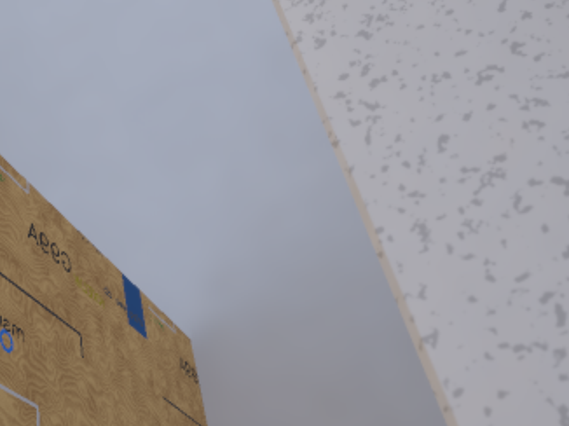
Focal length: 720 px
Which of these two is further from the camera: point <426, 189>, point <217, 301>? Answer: Point <217, 301>
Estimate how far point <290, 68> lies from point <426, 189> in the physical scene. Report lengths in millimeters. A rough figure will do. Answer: Around 1068mm
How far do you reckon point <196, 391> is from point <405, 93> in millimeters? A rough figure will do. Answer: Around 795mm
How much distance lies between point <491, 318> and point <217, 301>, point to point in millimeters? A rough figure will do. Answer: Around 878mm
